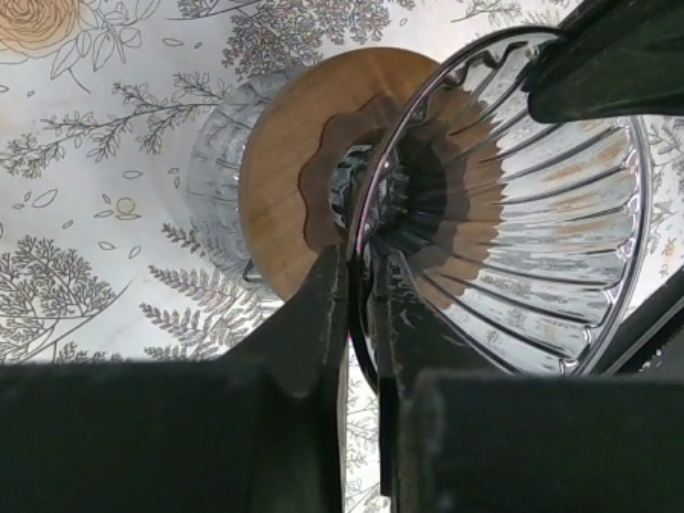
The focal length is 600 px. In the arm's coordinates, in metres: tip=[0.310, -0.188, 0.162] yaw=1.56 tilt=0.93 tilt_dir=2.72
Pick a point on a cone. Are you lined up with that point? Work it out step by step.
Cone: at (521, 223)
Going straight down, the gripper lands at: (219, 211)
Gap right in the image ≈ 0.068 m
Gap up in the image ≈ 0.005 m, after correcting for the viewing angle (in raw pixels, the point is below the landing spot)
Image right, in the arm's axes = (cos(yaw), sin(yaw)) = (cos(1.56), sin(1.56)) = (0.011, 1.000)
Image up, in the arm's axes = (-sin(yaw), cos(yaw)) = (-1.000, 0.011)
Move = gap right × image right + gap up × image up = 0.068 × (0.011, 1.000) + 0.005 × (-1.000, 0.011) = (-0.004, 0.068) m
New position = tip + move = (0.310, -0.188) + (-0.004, 0.068) = (0.306, -0.120) m
Distance to move = √((-0.004)² + 0.068²) = 0.068 m
Lined up (within 0.02 m)? 0.068 ≥ 0.02, so no
